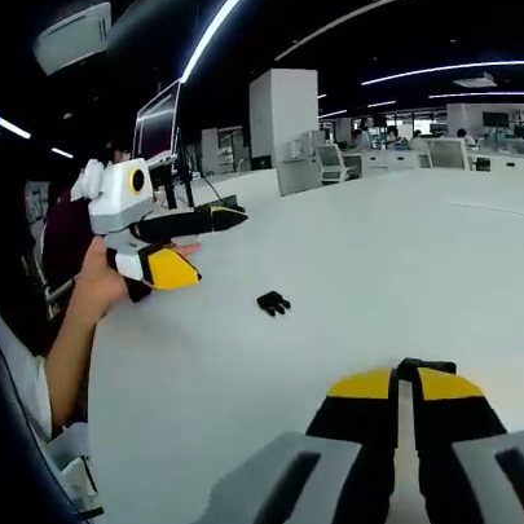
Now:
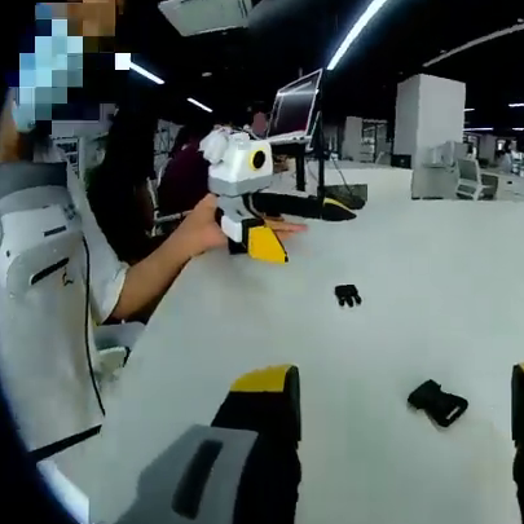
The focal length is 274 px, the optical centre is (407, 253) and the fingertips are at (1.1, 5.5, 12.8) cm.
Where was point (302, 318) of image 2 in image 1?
[242, 342]
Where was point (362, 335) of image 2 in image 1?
[305, 339]
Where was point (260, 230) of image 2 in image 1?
[160, 255]
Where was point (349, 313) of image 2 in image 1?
[283, 321]
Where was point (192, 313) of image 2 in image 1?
[125, 377]
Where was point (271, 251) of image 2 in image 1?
[179, 274]
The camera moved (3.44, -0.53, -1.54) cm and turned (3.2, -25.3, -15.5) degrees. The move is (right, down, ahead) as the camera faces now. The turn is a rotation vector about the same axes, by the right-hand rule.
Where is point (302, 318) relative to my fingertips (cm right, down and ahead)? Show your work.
In image 1: (242, 342)
Lens distortion: too large to triangulate
Depth by eye ≈ 20.9 cm
Right of the camera ≈ -8.7 cm
Down from the camera ≈ 5.4 cm
Offset = (right, down, depth) - fingertips = (-8.7, 5.4, 20.9) - (1.1, 5.5, 12.8) = (-9.8, -0.1, 8.1) cm
Between the fingers? no
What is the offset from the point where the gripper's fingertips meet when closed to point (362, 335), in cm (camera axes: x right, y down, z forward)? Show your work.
In image 1: (305, 339)
Lens distortion: too large to triangulate
Depth by eye ≈ 20.0 cm
Right of the camera ≈ -3.4 cm
Down from the camera ≈ 6.3 cm
Offset = (right, down, depth) - fingertips = (-3.4, 6.3, 20.0) - (1.1, 5.5, 12.8) = (-4.5, 0.8, 7.2) cm
Between the fingers? no
